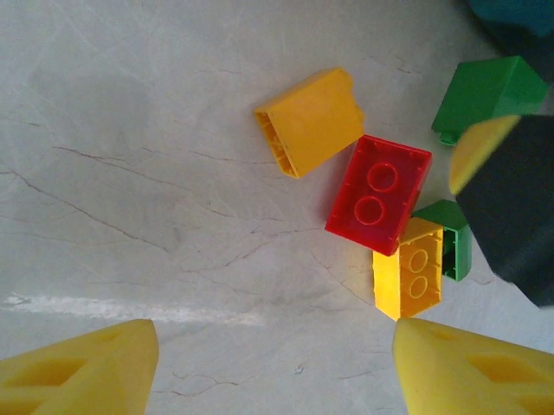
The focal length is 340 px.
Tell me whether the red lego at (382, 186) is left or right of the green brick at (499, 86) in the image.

left

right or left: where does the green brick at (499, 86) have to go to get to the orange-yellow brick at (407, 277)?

left

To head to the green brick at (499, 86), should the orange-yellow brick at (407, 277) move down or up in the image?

up

